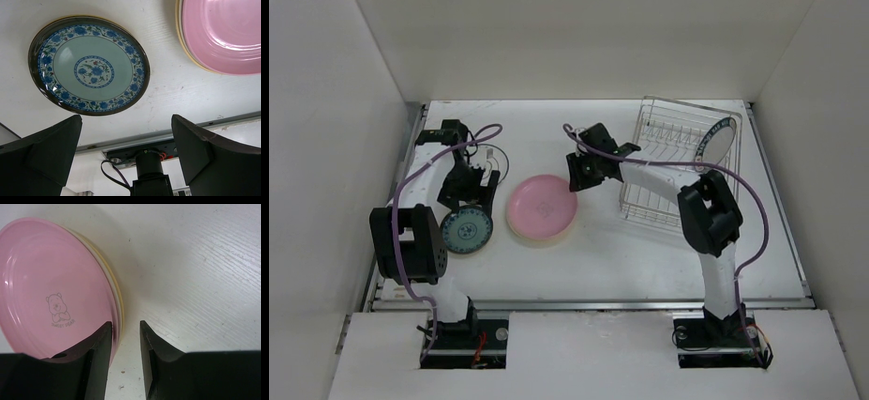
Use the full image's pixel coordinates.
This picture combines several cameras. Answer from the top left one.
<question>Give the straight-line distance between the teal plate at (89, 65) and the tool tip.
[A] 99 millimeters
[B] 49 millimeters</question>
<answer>[A]</answer>
